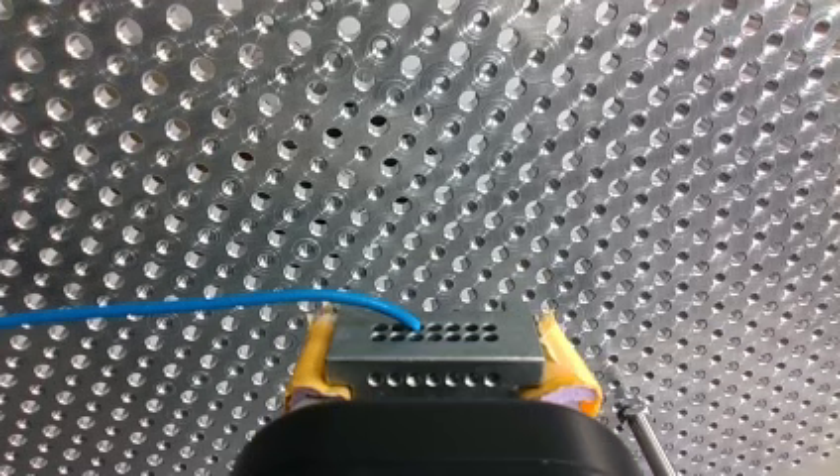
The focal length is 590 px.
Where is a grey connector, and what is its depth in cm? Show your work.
Position in the image: (436, 361)
Edge pixels: (329, 356), (541, 353)
Apparent size = √((541 - 329)² + (356 - 353)²) = 212 px
Actual size ≈ 4.0 cm
Distance = focal length × actual size / apparent size = 590 × 4.0 / 212 = 11.1 cm
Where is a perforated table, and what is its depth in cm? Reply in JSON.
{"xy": [595, 149], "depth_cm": 27.0}
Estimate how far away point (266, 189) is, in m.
0.27
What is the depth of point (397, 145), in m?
0.26
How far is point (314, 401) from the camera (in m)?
0.11
